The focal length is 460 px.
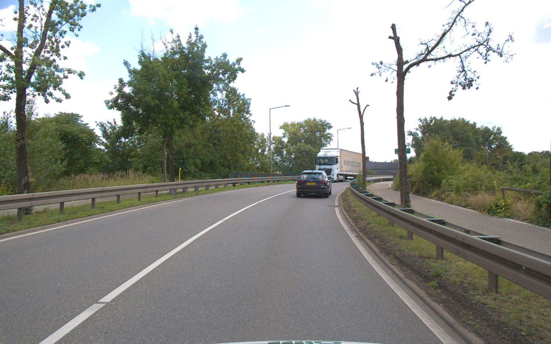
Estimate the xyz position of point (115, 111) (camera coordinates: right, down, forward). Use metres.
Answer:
(-8.58, -2.88, 24.12)

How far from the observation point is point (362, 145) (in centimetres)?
2418

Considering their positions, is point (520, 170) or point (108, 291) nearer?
point (108, 291)

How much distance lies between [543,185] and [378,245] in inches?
302

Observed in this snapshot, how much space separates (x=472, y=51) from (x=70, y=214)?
12.2 m

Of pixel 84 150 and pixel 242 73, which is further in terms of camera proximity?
pixel 84 150

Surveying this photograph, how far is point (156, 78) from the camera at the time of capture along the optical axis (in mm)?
25718

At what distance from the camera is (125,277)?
6.53 meters

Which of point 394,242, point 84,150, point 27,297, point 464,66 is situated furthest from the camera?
point 84,150

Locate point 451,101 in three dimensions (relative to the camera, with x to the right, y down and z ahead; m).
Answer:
(4.80, -1.82, 13.00)

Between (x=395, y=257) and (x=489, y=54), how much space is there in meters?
7.24

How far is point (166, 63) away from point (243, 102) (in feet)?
64.1

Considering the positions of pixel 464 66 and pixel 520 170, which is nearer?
pixel 464 66

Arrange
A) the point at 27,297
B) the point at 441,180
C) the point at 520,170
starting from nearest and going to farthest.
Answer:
the point at 27,297 → the point at 520,170 → the point at 441,180

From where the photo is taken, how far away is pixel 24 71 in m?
11.6

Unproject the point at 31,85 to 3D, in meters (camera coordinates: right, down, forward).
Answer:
(-7.01, -2.25, 13.05)

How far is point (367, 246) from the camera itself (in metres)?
9.67

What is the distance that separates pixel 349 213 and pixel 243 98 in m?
34.5

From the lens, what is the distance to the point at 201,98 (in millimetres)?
25039

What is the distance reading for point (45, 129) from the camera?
26306 millimetres

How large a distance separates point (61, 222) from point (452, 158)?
16.8 m

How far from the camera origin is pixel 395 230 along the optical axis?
10507mm

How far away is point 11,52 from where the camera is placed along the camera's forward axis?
11.9m
